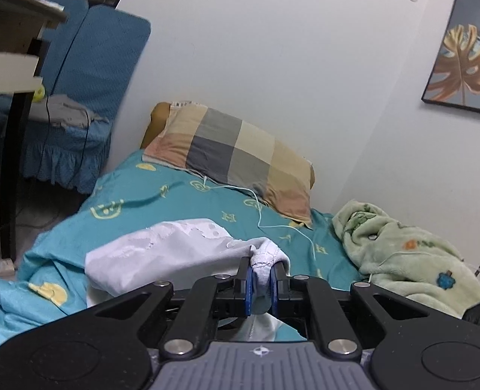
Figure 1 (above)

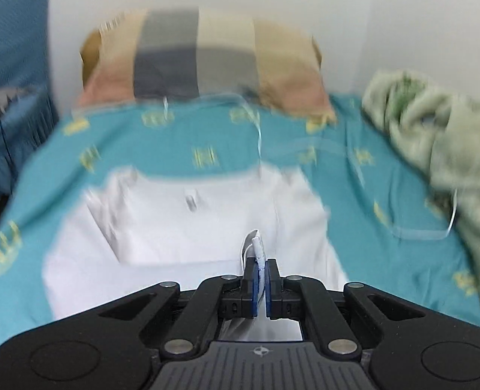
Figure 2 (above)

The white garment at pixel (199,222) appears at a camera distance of 0.290 m.
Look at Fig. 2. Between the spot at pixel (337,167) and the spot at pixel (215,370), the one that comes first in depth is the spot at pixel (215,370).
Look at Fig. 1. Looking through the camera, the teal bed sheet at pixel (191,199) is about 0.780 m away.
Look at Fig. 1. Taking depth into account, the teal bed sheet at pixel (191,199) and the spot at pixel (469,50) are 1.359 m apart.
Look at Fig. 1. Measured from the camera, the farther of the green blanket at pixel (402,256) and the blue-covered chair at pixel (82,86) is the blue-covered chair.
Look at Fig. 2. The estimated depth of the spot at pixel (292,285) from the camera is 0.100 m.
